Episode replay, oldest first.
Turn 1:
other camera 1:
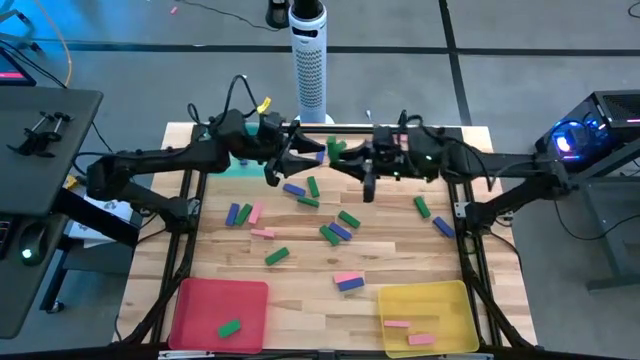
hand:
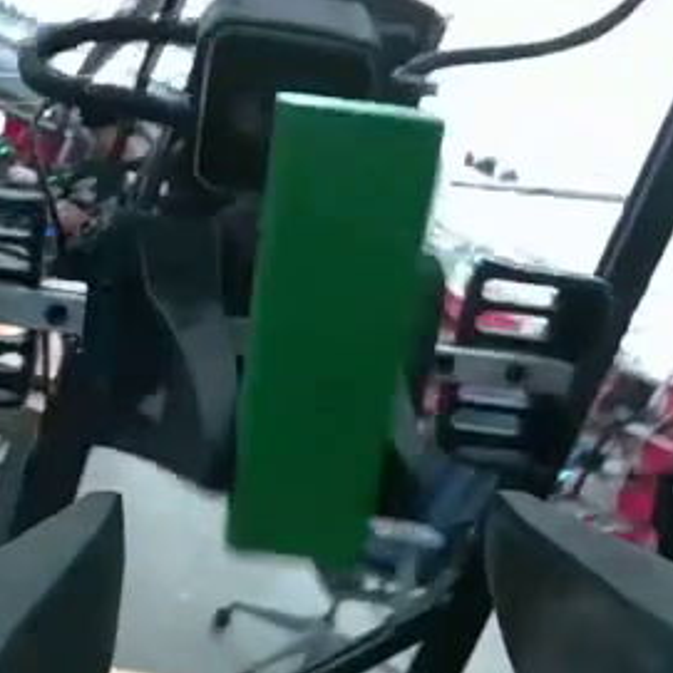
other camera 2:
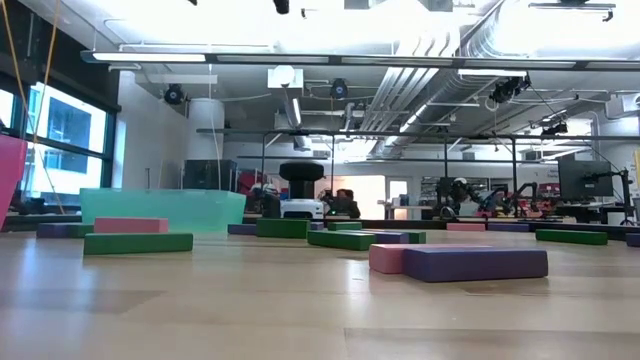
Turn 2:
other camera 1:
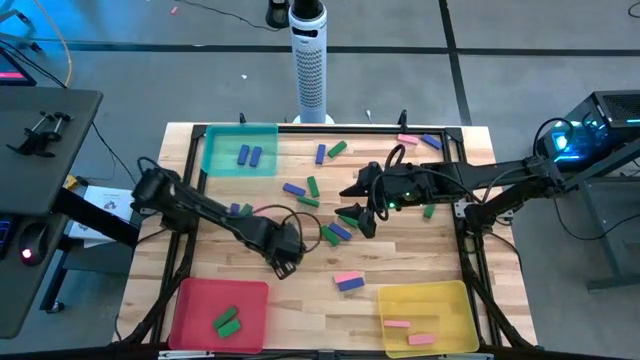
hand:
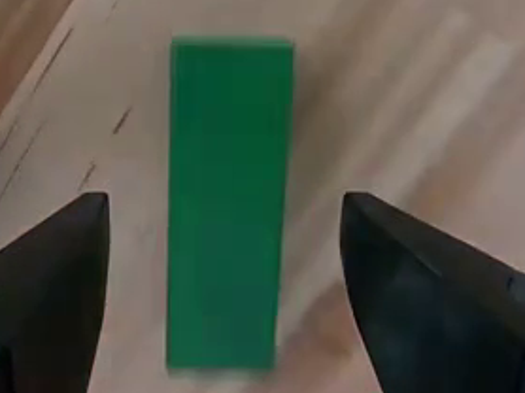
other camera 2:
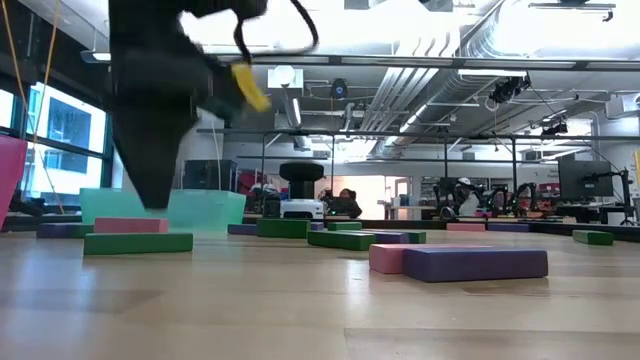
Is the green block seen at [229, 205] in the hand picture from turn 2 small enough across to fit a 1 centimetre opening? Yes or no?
no
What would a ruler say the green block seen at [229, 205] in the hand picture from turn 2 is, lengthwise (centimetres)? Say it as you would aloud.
eight centimetres
